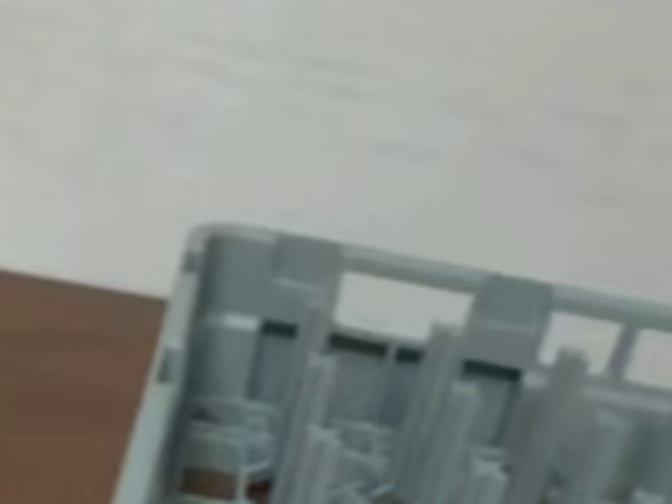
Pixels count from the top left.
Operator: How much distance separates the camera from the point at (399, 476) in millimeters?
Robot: Approximately 466mm.
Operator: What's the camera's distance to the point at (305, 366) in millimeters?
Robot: Roughly 486mm from the viewpoint.
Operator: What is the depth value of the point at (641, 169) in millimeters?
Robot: It's 629mm away.
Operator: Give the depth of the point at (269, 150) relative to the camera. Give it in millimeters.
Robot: The camera is 607mm from the point at (269, 150).
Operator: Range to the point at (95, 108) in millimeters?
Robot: Approximately 589mm.
